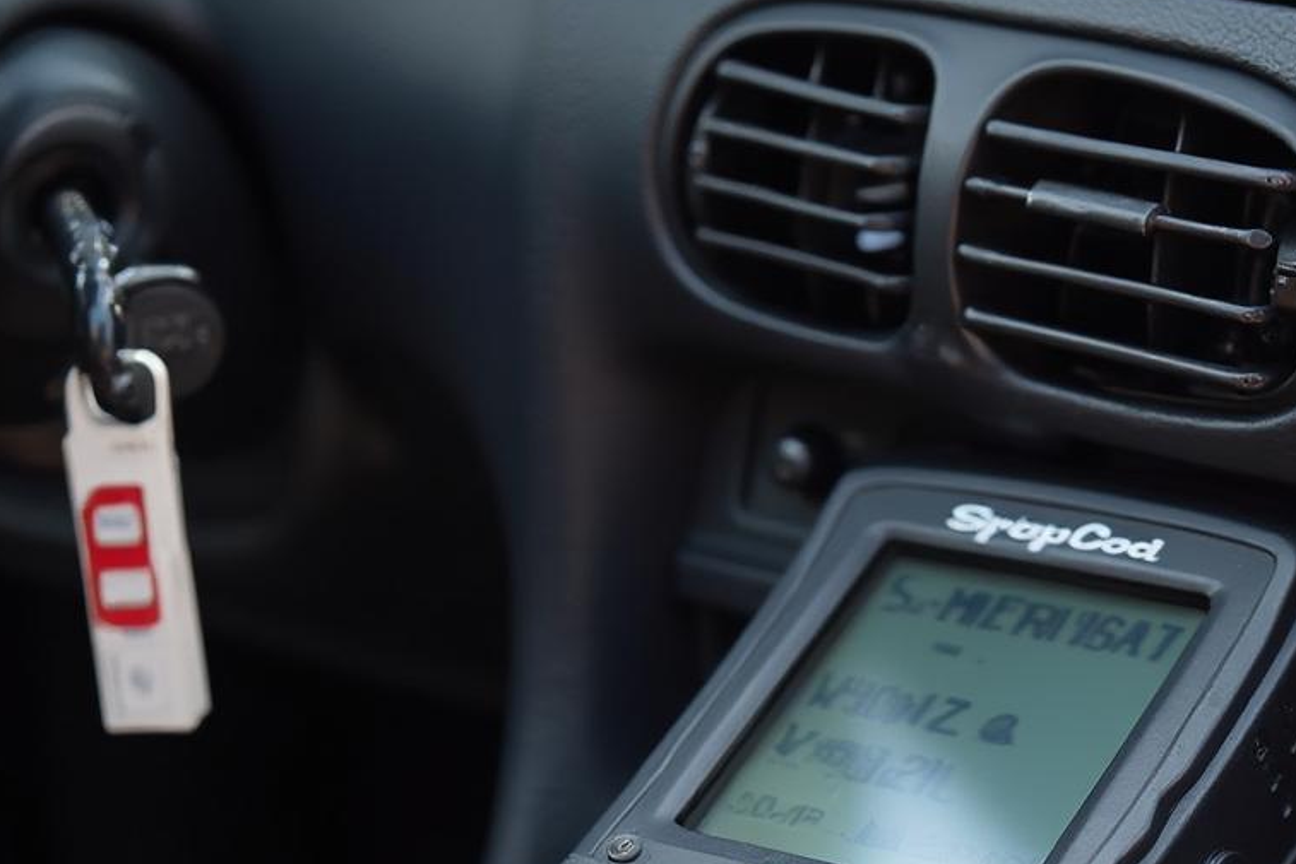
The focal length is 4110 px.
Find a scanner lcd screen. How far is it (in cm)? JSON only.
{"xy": [951, 724], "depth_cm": 81.6}
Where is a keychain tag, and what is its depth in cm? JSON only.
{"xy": [136, 560], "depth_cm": 89.3}
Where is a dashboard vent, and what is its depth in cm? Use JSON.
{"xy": [1139, 240], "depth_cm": 81.3}
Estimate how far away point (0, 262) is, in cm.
90.2
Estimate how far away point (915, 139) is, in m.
0.842
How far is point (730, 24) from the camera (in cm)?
87.6
